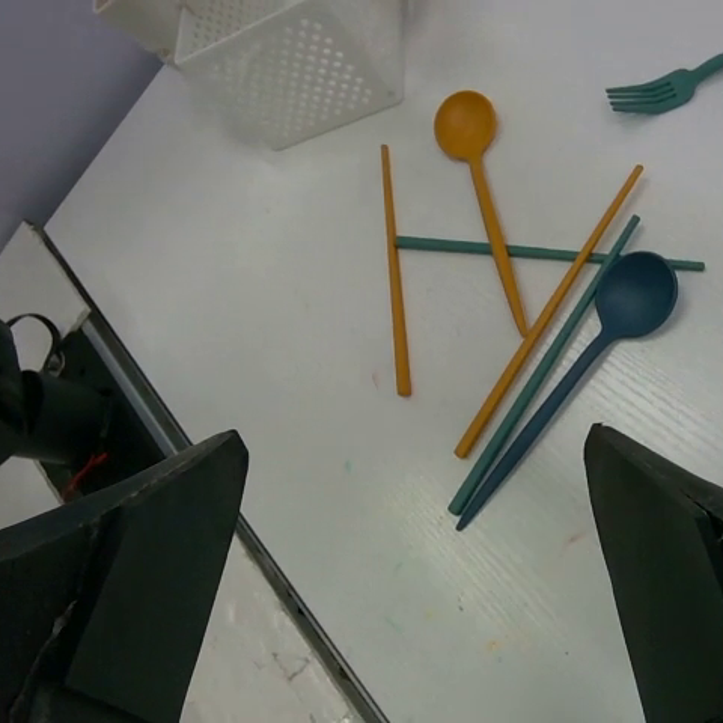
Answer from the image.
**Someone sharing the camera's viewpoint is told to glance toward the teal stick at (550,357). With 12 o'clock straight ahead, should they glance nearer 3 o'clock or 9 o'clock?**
3 o'clock

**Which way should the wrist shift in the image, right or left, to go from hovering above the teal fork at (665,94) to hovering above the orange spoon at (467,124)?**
left

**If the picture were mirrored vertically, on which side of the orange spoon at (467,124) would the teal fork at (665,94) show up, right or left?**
right

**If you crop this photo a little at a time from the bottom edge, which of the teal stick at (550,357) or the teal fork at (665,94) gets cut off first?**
the teal stick

